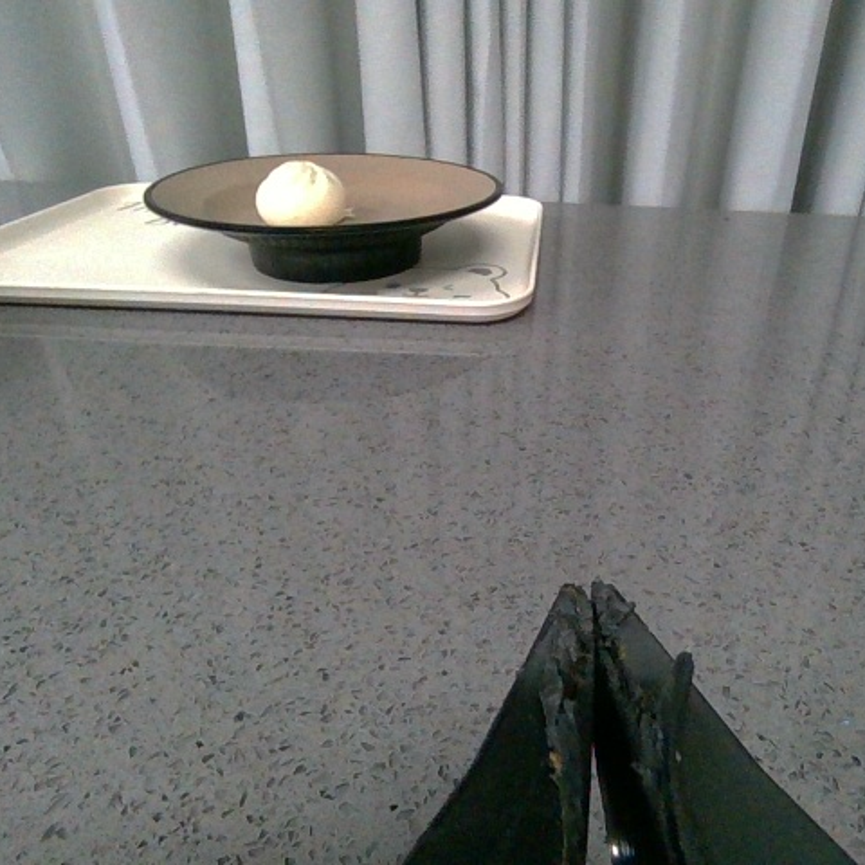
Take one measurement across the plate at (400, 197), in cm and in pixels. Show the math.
Real size ≈ 16.3 cm
Edge pixels: (164, 218), (458, 218)
Size in the image = 458 − 164 = 294 px
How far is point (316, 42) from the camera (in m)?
0.63
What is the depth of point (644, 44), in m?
0.62
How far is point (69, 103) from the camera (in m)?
0.70
